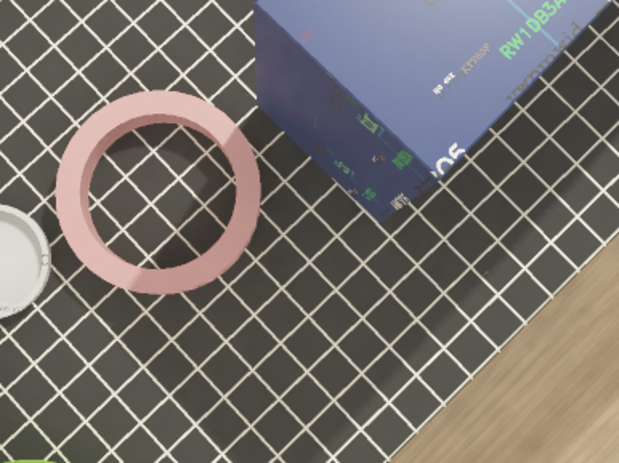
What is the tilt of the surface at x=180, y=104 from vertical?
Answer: 90°
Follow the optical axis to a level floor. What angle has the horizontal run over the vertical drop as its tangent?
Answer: 5°
